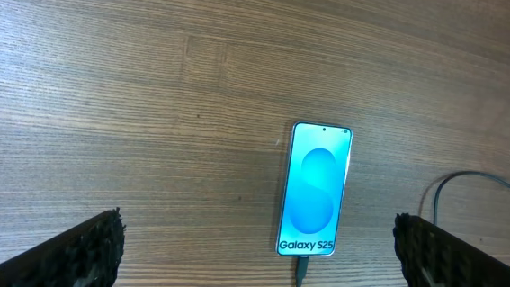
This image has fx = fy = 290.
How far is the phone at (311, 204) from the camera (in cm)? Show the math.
Real size ≈ 14.5 cm
Edge pixels: (305, 255), (323, 124)
Apparent size = √((323 − 305)² + (255 − 124)²) = 132 px
Depth = focal length × real size / apparent size = 290 × 14.5 / 132 = 31.9 cm
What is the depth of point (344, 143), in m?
0.32
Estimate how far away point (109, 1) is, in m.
0.25
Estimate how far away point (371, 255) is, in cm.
35.5
